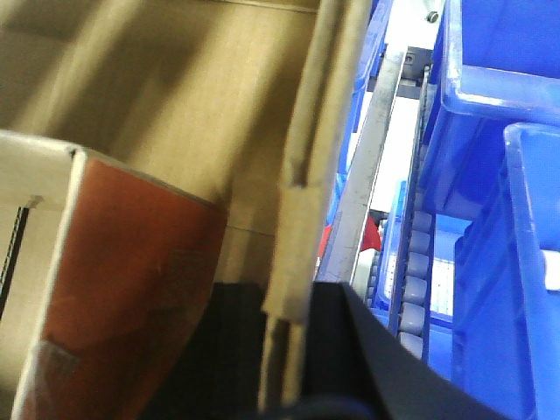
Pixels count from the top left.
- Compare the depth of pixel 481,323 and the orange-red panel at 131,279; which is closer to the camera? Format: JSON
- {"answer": "orange-red panel at 131,279"}
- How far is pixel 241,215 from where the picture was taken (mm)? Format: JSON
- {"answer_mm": 262}
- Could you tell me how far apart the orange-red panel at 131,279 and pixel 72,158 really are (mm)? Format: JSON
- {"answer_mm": 51}
